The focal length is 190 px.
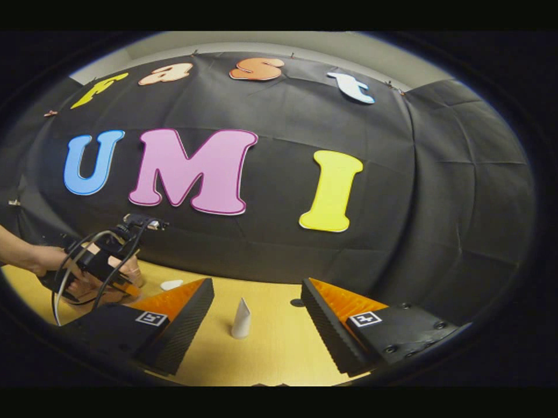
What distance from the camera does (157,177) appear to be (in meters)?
0.449

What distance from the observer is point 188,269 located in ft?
1.802

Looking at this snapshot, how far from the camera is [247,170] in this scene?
48.8 cm

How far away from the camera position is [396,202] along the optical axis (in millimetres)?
579

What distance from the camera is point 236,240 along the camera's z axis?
518 mm

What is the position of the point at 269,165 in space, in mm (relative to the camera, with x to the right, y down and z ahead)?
(-23, -138, 496)

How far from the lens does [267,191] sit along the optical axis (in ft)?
1.648

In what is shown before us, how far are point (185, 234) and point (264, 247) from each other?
0.241m

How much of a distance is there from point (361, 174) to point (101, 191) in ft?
2.902

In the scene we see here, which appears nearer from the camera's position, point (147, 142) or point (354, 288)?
point (147, 142)

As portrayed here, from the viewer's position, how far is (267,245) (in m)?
0.533

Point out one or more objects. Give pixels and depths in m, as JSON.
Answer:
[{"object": "tube", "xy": [240, 319], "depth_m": 0.285}, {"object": "desk", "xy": [269, 348], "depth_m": 0.296}]

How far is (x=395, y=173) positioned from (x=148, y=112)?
35.60 inches

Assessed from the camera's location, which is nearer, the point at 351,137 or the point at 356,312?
the point at 356,312

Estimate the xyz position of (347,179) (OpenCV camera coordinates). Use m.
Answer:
(0.213, -0.104, 0.534)

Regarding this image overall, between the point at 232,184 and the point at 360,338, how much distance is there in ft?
1.577

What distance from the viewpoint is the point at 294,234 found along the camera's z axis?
0.535 m

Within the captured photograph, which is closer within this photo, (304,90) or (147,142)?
(147,142)
